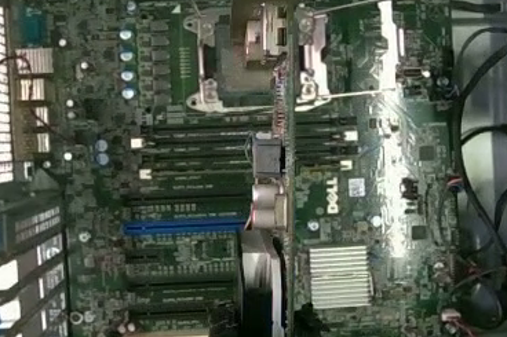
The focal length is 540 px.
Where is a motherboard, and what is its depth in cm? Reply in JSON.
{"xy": [148, 156], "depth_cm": 38.0}
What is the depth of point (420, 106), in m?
0.395
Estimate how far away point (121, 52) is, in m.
0.381
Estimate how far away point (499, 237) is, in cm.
37.5
